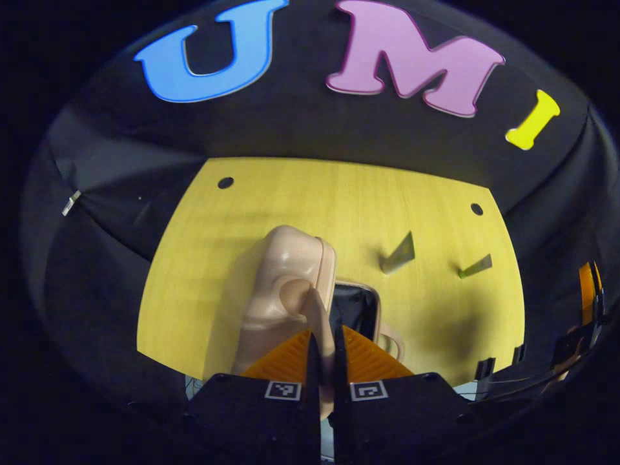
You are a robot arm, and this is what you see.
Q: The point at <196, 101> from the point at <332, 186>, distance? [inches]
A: That's roughly 18.9 inches.
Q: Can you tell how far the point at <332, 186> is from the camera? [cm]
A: The camera is 60.0 centimeters from the point at <332, 186>.
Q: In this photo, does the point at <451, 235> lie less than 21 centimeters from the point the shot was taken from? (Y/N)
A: N
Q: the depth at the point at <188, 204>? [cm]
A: About 56.5 centimeters from the camera.
